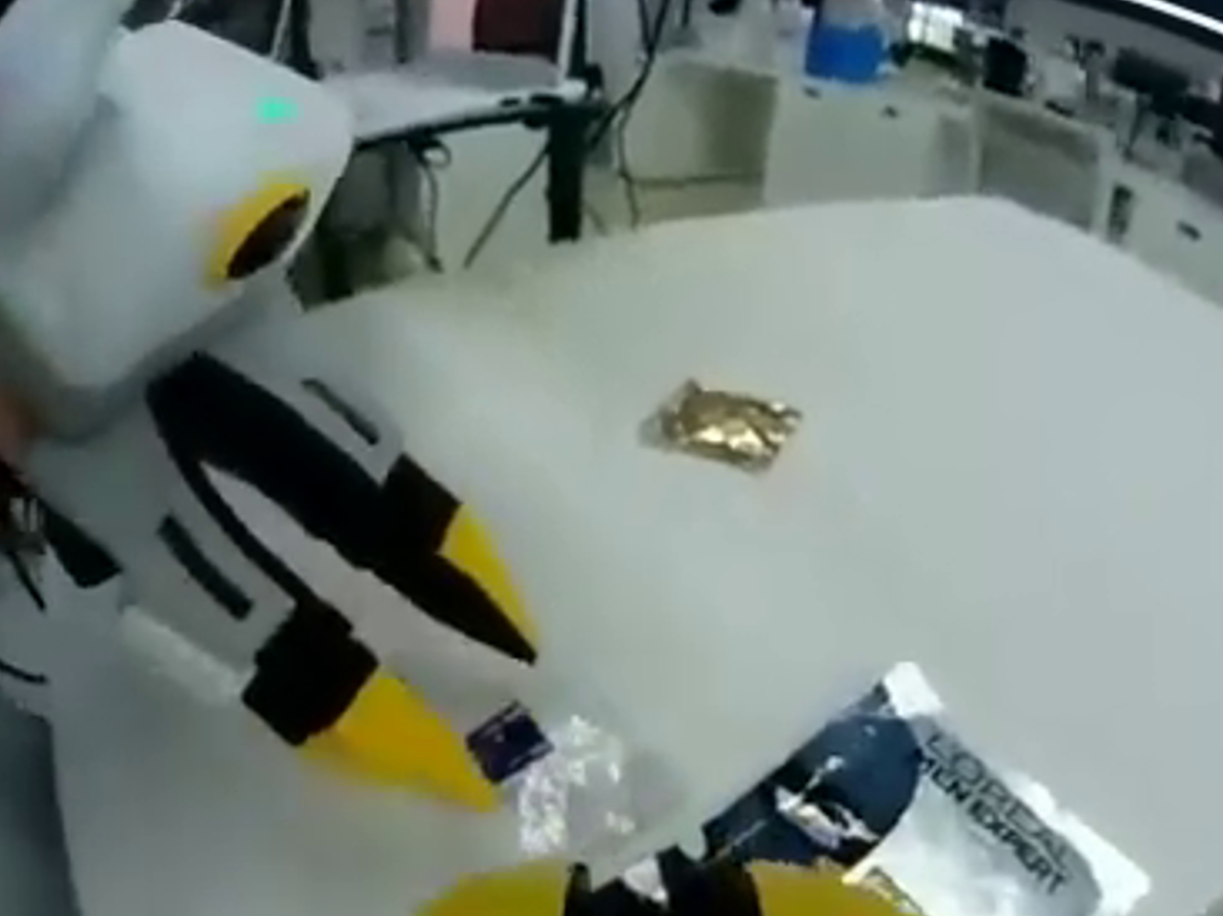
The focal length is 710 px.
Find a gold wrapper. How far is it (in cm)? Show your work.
Location: (720, 426)
Opposite edges: (662, 407), (787, 443)
Size in the image = √((787 − 662)² + (443 − 407)²) = 130 px
Physical size ≈ 6.6 cm
Depth = focal length × physical size / size in the image = 710 × 6.6 / 130 = 36.0 cm
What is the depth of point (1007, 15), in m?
3.247
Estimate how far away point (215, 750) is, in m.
0.195
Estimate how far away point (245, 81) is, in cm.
8.7
